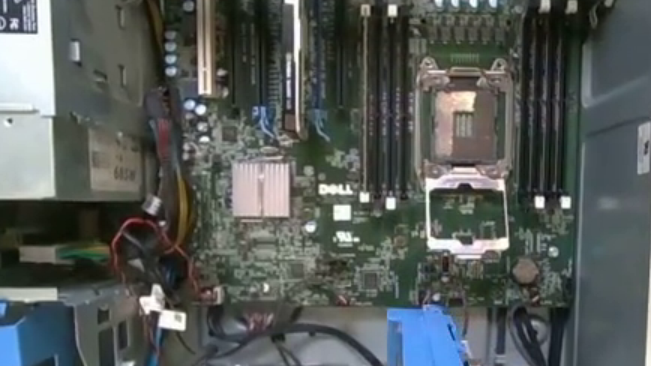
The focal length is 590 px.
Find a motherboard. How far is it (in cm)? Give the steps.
Pixel: (375, 81)
Edges: (182, 111), (576, 111)
Apparent span = 576 − 182 = 394 px
Actual span ≈ 30.8 cm
Depth = focal length × actual span ÷ apparent span = 590 × 30.8 ÷ 394 = 46.1 cm
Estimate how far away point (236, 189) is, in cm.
45.6
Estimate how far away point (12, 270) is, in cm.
35.4
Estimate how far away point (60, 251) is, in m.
0.388
